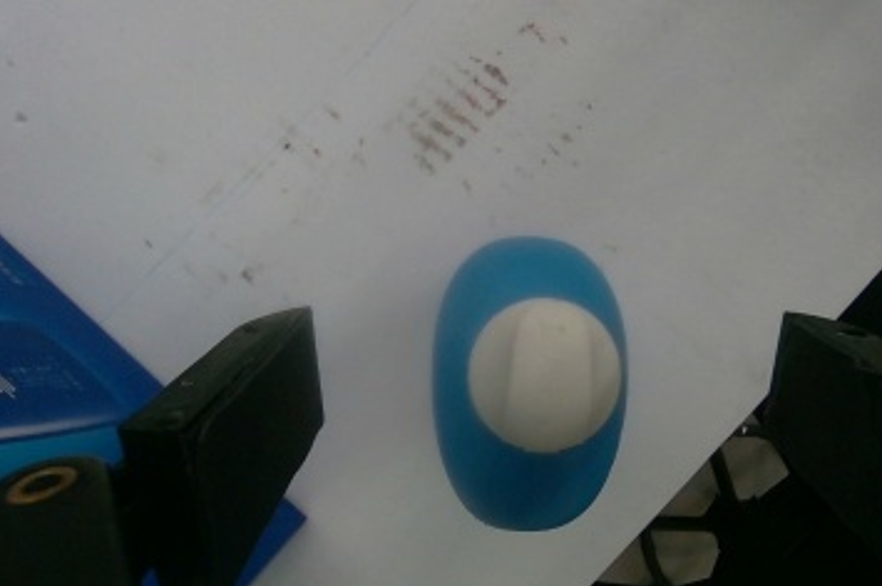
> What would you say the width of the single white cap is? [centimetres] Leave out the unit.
3.1
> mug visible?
no
